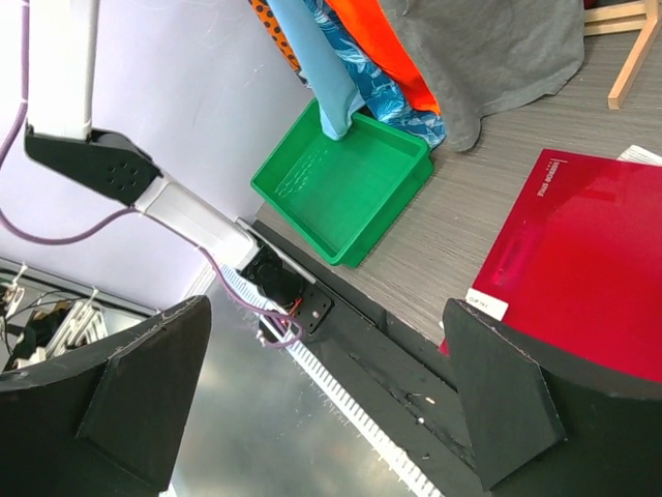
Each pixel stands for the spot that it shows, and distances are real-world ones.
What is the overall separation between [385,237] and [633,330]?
0.36 metres

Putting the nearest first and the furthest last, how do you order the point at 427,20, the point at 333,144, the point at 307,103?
the point at 427,20
the point at 333,144
the point at 307,103

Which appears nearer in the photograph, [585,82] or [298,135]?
[585,82]

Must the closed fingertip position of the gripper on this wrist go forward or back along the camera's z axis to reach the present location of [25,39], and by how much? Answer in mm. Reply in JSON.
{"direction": "forward", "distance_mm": 237}

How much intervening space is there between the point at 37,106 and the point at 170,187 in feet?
0.53

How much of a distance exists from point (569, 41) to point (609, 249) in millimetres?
306

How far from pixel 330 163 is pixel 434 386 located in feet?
1.66

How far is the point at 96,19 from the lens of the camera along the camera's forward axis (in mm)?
395

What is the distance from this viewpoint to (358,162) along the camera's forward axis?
804mm

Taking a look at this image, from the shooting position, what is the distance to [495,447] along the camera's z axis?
0.10 metres

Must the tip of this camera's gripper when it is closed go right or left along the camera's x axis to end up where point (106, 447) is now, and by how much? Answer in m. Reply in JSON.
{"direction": "left", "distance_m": 0.043}

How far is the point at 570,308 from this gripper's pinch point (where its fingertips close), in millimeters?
425

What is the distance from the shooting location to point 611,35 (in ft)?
1.91

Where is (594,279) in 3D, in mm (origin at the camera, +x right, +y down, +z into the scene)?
(303, 36, 464)

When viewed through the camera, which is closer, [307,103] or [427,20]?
[427,20]

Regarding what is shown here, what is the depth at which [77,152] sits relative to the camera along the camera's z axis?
1.422 feet

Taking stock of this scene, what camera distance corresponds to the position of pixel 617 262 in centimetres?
45.7

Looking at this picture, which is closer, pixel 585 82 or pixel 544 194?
pixel 544 194

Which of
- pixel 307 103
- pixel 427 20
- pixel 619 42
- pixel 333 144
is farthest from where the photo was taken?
pixel 307 103

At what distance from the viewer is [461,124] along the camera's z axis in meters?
0.60

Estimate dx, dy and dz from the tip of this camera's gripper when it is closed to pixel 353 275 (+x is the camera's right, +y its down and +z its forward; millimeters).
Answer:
(38, 30, 546)

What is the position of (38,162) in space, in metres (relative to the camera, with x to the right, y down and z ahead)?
(-0.310, -0.091, 0.423)

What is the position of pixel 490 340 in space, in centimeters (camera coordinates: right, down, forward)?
(4.1, 2.4, 10.6)

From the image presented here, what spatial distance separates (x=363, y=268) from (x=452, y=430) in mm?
286

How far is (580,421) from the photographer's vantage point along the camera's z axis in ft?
0.22

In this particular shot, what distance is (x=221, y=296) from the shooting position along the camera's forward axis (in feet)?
2.94

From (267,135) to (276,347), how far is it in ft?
1.64
